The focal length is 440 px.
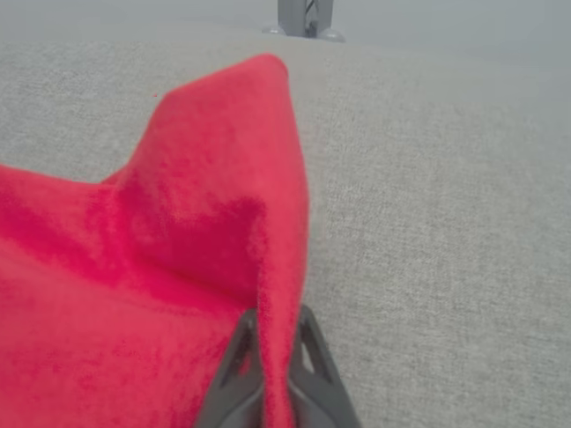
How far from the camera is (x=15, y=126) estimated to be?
0.217 m

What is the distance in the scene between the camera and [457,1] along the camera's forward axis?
0.532 meters

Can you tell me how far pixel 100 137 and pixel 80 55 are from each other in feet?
0.308

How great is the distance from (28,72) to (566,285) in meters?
0.293

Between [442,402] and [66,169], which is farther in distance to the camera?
[66,169]

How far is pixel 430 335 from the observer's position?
0.478 feet

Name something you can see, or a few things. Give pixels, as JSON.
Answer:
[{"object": "red cloth", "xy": [58, 298]}]

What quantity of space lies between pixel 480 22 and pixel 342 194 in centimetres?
46.3

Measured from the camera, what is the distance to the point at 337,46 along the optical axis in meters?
0.309

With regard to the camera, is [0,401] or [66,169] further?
[66,169]

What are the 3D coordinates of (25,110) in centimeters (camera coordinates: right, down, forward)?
(-13.6, -5.5, 22.6)

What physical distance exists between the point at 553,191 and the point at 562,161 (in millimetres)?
28

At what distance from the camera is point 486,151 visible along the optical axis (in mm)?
220

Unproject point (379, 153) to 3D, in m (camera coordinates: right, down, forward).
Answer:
(0.045, -0.029, 0.212)

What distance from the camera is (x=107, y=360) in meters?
0.112

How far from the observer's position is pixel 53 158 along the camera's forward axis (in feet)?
0.657

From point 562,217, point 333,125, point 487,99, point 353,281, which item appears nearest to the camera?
point 353,281

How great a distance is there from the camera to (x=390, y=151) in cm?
21.4
